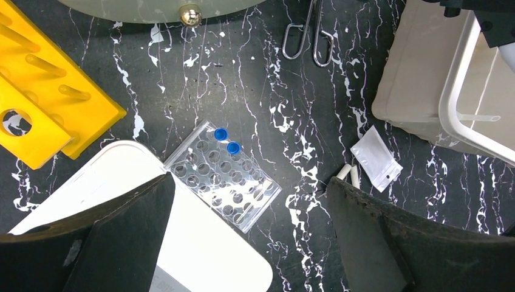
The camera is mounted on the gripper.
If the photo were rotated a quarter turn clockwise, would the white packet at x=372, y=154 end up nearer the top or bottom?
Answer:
Bottom
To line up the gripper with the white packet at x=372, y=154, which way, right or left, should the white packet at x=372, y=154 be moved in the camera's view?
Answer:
Left
